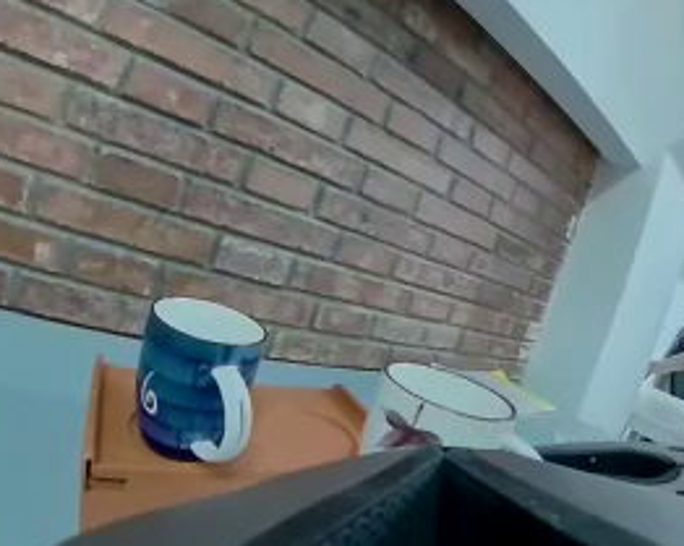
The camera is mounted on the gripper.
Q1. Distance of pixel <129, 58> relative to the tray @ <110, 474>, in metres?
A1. 0.454 meters

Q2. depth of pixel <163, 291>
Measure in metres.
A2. 0.530 meters

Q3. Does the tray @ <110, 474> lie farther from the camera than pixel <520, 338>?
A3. nope

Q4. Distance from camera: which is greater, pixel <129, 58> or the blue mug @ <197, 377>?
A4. pixel <129, 58>

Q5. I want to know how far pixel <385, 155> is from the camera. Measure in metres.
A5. 0.625 meters

